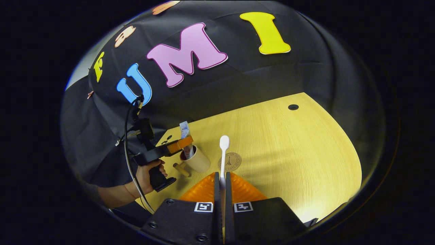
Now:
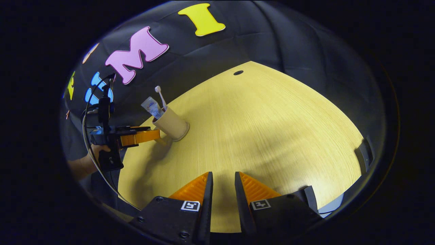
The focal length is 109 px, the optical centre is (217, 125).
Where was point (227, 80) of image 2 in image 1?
[282, 113]
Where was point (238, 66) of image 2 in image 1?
[292, 97]
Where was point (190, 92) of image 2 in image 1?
[239, 112]
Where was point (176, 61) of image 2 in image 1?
[233, 77]
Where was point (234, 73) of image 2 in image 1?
[289, 106]
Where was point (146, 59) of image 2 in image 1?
[199, 65]
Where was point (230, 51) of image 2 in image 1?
[288, 78]
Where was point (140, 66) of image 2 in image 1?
[190, 72]
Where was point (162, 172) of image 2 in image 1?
hidden
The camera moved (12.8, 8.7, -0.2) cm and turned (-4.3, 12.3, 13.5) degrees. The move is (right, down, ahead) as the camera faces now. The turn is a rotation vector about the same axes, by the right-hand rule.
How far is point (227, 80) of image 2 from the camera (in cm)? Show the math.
Same point in image 1: (282, 113)
Lens distortion: too large to triangulate
Depth by eye ≈ 47.8 cm
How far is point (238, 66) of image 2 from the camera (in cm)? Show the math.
Same point in image 1: (292, 97)
Lens distortion: too large to triangulate
Depth by eye ≈ 55.3 cm
